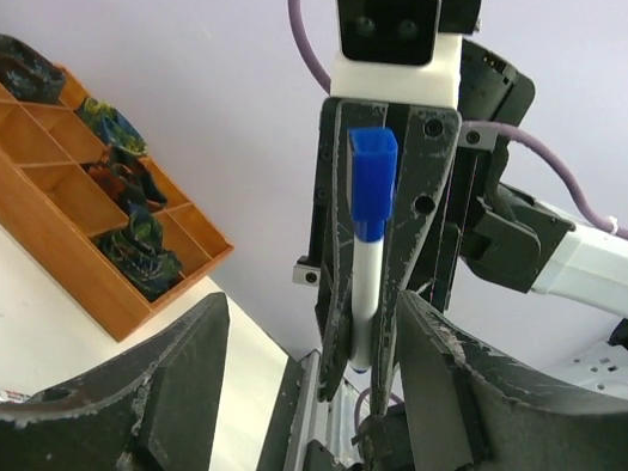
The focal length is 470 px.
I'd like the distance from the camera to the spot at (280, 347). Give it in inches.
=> 29.0 inches.
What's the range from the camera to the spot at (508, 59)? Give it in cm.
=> 62.4 centimetres.
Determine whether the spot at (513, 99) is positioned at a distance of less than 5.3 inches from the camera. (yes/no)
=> No.
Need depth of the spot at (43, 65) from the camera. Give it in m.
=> 0.535 metres.
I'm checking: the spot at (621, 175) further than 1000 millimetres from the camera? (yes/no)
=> No.
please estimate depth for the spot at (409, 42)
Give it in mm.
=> 199 millimetres.
